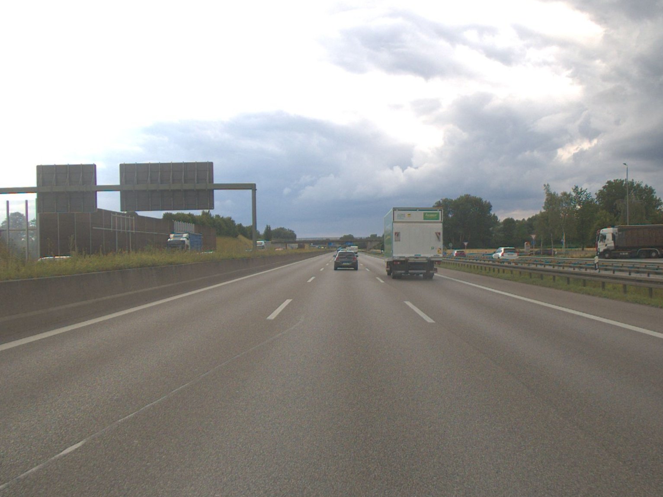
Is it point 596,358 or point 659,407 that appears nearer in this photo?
point 659,407

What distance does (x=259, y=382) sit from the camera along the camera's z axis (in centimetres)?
795

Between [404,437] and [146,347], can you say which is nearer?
[404,437]

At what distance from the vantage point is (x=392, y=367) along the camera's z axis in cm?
894

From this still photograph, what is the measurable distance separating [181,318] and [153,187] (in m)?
52.7

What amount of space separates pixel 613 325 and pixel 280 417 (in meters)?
9.62

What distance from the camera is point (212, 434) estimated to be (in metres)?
5.79

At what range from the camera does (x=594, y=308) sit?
17688mm

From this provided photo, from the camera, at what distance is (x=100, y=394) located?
7433 millimetres

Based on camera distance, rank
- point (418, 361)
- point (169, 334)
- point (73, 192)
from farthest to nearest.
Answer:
1. point (73, 192)
2. point (169, 334)
3. point (418, 361)

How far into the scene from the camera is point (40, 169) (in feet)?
219

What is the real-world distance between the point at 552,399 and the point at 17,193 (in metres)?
67.1

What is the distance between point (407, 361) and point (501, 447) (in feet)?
14.0

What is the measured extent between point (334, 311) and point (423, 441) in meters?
11.5

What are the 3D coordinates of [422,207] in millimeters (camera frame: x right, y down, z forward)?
(4405, -1903, 33694)

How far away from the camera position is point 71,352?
34.4 feet

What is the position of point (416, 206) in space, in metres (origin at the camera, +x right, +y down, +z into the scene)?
(4.12, -1.92, 33.71)

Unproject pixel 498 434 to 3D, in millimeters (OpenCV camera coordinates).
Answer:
(1370, 1463, 5697)

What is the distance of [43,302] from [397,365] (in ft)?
27.1

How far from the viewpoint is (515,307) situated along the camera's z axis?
1836 cm

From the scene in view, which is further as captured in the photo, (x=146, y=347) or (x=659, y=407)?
(x=146, y=347)

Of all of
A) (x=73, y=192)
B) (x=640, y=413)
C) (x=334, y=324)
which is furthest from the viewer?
(x=73, y=192)

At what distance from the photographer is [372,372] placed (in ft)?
28.3
